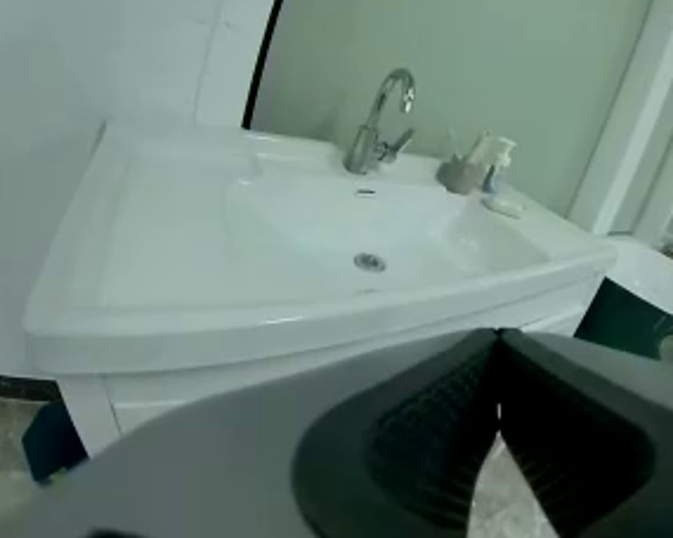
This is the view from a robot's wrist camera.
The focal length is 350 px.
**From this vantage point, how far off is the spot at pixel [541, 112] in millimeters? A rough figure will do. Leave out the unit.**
1143

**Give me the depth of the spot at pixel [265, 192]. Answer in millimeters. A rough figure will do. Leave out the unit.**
738

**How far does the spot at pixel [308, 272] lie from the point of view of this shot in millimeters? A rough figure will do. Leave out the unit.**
722

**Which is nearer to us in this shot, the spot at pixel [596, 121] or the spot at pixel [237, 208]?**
spot at pixel [237, 208]

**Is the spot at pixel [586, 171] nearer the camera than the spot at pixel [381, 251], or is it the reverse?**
spot at pixel [381, 251]

